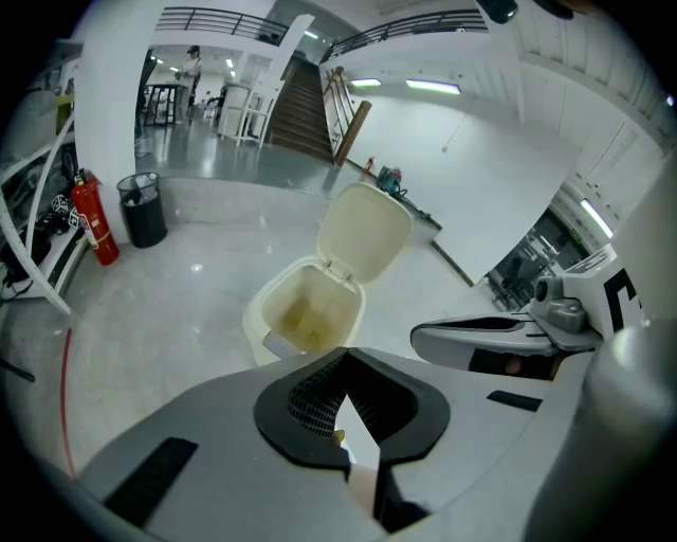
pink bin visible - no
more distant of the open bin at (x=304, y=313) / the surface at (x=240, y=283) - the surface at (x=240, y=283)
the surface at (x=460, y=253) depth value - 232 cm
farther one between the surface at (x=434, y=204) and the surface at (x=342, y=231) - the surface at (x=434, y=204)
